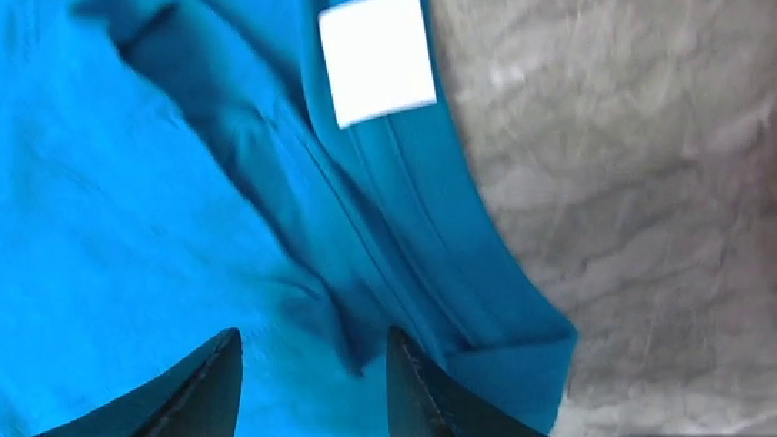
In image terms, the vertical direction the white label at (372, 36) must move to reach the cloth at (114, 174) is down.
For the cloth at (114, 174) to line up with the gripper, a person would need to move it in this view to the right.
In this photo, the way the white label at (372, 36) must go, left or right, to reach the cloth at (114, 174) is left.
